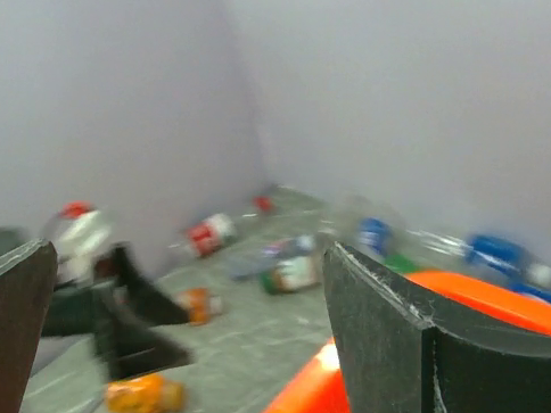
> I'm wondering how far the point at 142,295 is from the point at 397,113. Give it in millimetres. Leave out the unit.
515
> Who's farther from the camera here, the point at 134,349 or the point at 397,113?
point at 397,113
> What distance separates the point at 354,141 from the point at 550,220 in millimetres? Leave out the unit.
341
